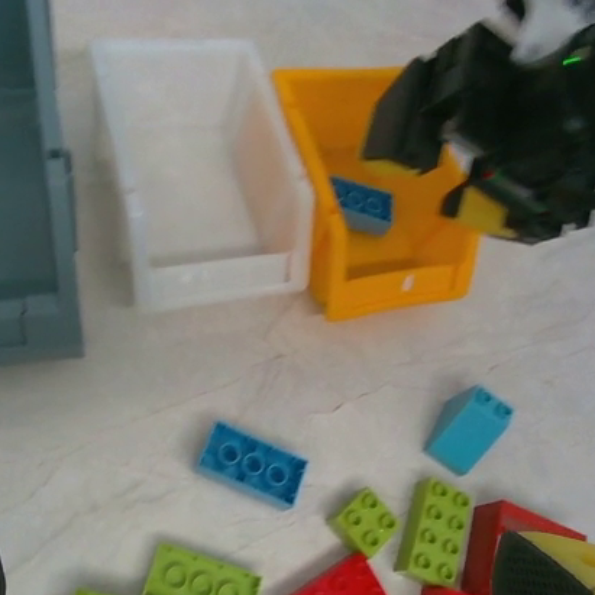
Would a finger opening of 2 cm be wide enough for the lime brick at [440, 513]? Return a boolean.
False
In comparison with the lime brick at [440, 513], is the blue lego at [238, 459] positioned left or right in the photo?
Left.
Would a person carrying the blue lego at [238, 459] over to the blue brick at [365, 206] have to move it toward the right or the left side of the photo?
Right.
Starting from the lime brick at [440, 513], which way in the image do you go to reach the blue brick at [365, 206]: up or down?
Up.
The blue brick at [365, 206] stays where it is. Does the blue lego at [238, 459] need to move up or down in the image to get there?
Up.
